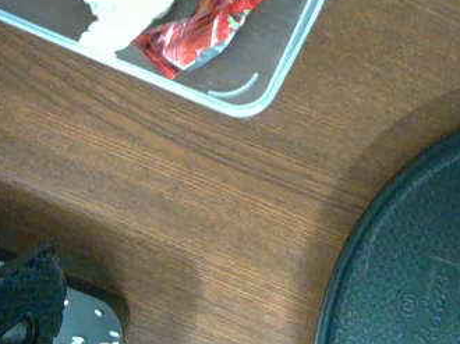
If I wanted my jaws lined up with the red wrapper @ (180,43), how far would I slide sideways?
left 6.9 cm
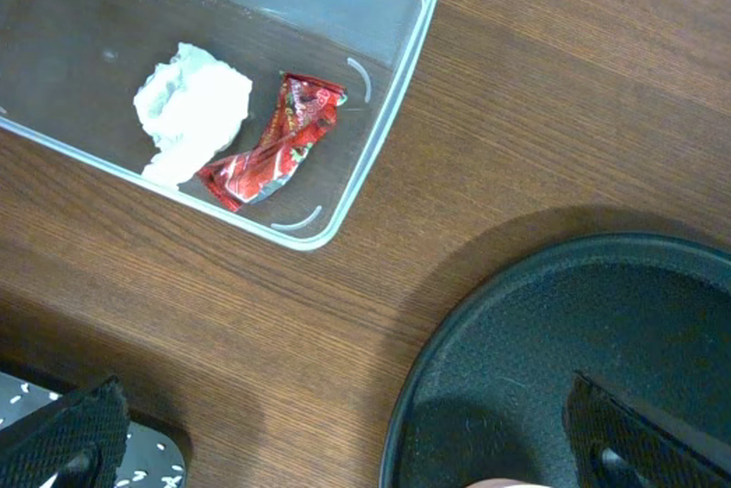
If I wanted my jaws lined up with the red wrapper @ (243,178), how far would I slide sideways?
left 6.9 cm
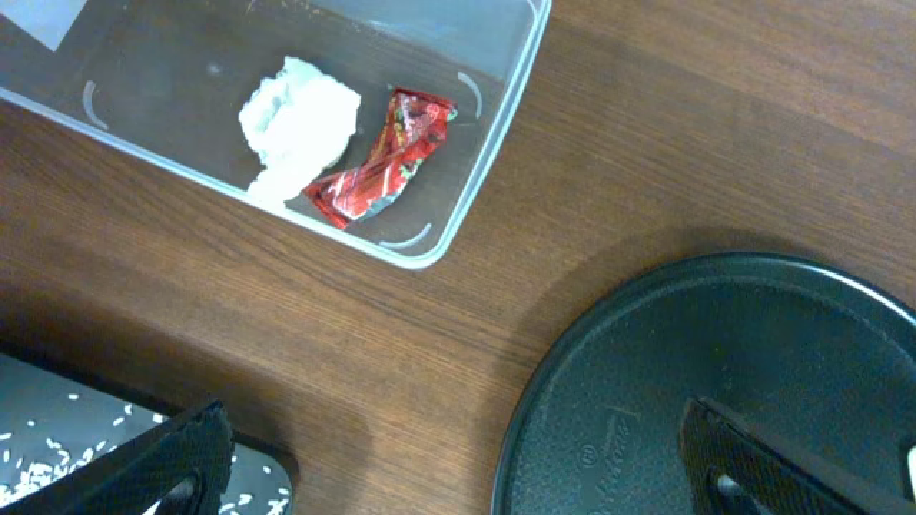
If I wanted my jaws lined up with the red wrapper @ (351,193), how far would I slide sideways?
left 6.9 cm
